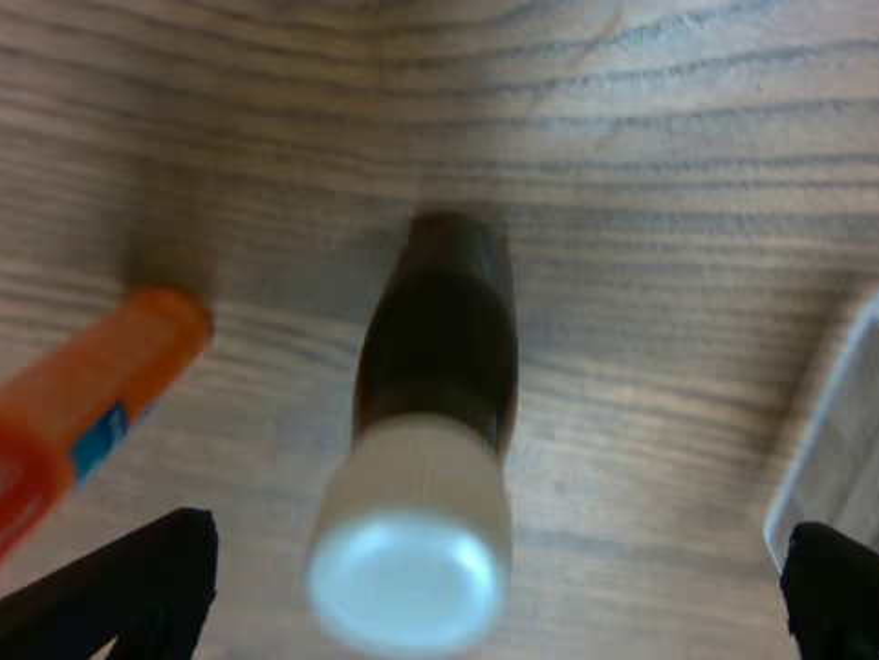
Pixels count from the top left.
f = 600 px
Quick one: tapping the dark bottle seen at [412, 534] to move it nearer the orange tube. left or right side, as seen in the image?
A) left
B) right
B)
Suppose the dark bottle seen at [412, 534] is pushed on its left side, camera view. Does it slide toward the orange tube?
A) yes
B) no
B)
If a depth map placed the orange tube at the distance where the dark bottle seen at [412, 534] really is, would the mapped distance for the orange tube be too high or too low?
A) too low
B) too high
A)
